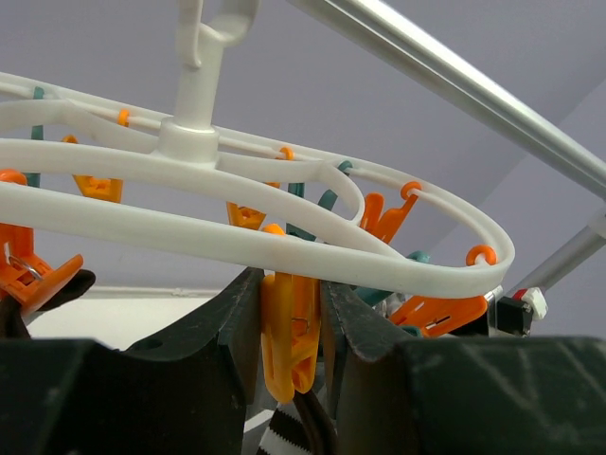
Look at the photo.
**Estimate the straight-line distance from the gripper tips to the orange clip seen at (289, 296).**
Approximately 0.9 in.

